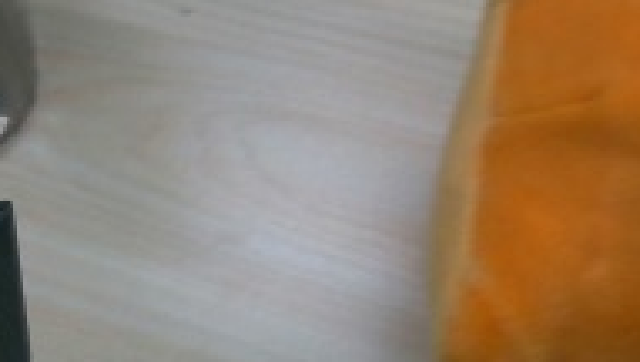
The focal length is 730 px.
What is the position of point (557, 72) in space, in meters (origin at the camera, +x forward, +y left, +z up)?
(0.138, -0.045, 0.021)

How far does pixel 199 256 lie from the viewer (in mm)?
201

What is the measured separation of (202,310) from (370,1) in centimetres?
12.5

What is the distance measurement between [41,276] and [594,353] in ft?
0.465

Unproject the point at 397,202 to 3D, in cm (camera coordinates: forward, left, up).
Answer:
(21.3, -2.2, -0.6)

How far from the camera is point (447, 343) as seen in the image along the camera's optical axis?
0.444ft

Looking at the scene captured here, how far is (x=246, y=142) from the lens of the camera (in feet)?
0.729

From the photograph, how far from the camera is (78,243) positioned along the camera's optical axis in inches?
7.96

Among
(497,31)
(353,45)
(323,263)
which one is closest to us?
(497,31)

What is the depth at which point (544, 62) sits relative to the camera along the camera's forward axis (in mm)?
142

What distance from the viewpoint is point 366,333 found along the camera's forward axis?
0.192m

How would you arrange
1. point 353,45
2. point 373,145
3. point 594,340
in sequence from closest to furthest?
point 594,340, point 373,145, point 353,45

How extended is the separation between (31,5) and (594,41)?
19.4cm

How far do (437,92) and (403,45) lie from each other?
0.022m

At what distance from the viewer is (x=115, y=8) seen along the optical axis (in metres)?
0.250

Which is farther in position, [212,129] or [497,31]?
[212,129]

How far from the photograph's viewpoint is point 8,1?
242mm

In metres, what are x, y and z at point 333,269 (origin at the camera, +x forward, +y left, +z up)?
(0.201, -0.004, -0.024)

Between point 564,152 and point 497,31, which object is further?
point 497,31

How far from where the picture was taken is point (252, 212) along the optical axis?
0.209m

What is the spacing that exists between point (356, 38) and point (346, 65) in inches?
0.48

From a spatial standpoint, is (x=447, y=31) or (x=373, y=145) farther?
(x=447, y=31)

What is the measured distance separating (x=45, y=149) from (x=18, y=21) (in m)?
0.053
